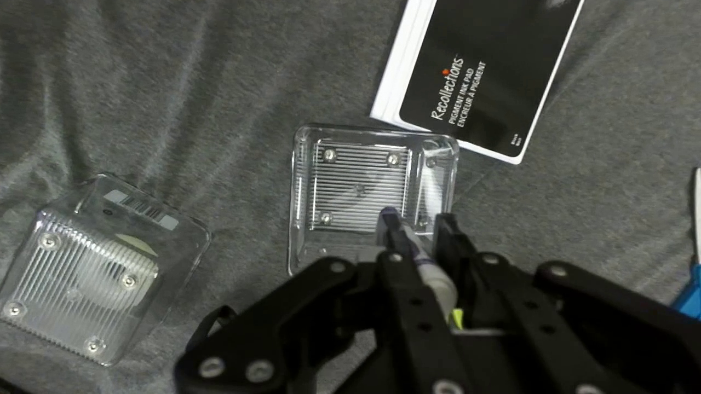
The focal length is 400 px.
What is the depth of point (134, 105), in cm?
30.0
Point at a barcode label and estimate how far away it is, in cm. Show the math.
Position in the image: (141, 209)
Opposite edges: (110, 192), (176, 225)
Size in the image = sqrt((176 - 110)^2 + (225 - 192)^2) = 74 px
Physical size ≈ 5.2 cm
Distance = focal length * physical size / size in the image = 400 * 5.2 / 74 = 28.1 cm
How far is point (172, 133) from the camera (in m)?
0.306
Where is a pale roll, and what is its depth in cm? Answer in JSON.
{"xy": [107, 276], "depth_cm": 24.8}
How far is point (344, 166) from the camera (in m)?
0.275
